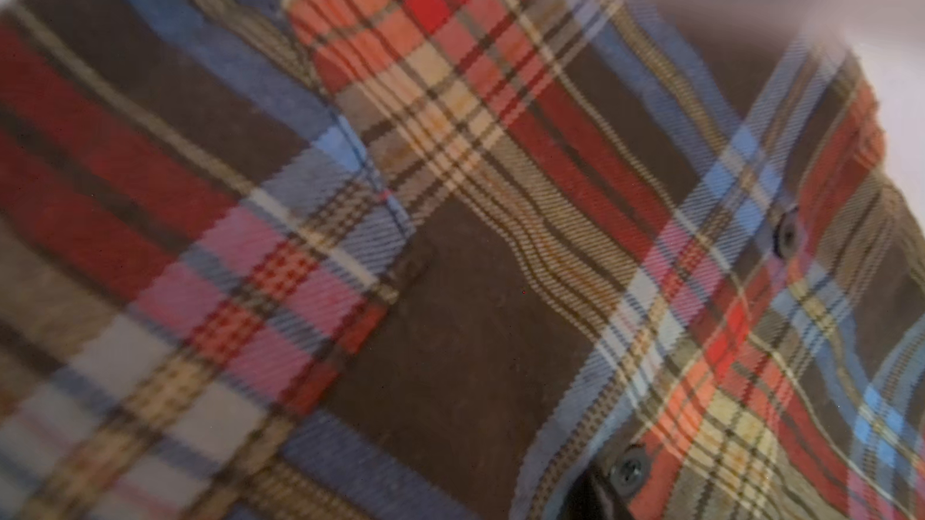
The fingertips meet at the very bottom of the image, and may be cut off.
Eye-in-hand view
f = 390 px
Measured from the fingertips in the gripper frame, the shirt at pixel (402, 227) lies 2.0cm left, 6.2cm up and 0.8cm forward.
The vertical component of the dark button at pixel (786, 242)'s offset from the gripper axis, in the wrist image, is 4.0cm up.
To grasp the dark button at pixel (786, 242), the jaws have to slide right.
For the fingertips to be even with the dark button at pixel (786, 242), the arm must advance 5.6cm.
